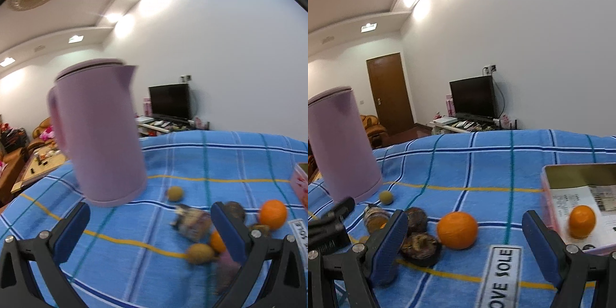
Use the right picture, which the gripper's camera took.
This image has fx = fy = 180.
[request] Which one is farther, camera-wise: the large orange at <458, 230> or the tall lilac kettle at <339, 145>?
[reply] tall lilac kettle
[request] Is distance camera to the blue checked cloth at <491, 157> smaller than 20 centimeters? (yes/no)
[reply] no
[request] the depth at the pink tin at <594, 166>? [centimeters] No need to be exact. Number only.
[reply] 21
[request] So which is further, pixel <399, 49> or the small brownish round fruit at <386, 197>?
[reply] pixel <399, 49>
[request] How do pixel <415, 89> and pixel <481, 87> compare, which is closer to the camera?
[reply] pixel <481, 87>
